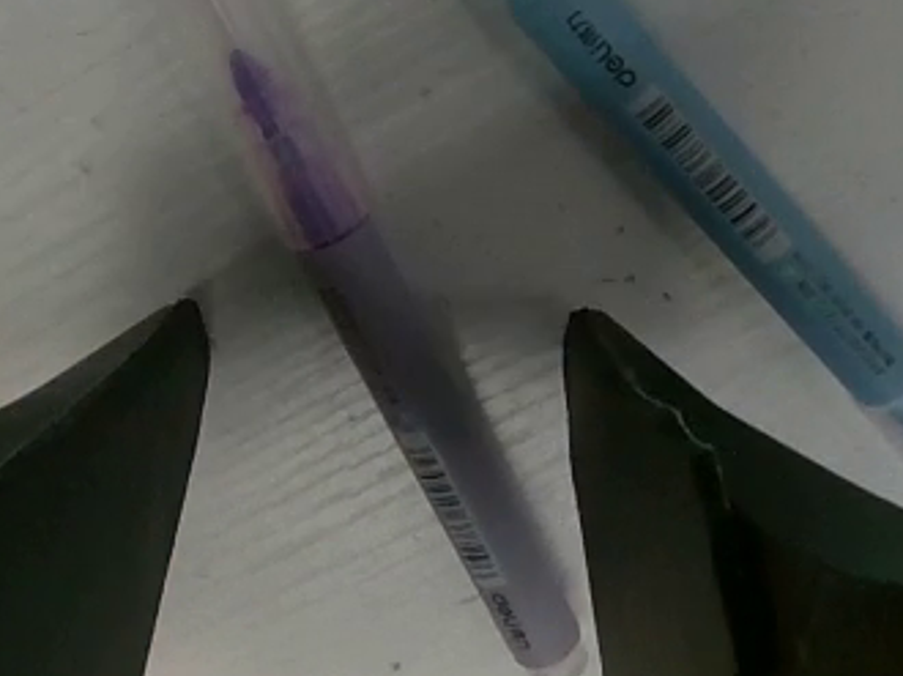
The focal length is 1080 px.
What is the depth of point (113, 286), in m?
0.147
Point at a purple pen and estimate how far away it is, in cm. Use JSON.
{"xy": [406, 357], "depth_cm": 15.0}
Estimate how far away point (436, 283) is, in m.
0.148
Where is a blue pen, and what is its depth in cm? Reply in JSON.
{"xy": [565, 1], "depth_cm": 12.7}
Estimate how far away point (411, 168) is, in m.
0.142
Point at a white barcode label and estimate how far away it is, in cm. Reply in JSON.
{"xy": [721, 190], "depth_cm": 13.8}
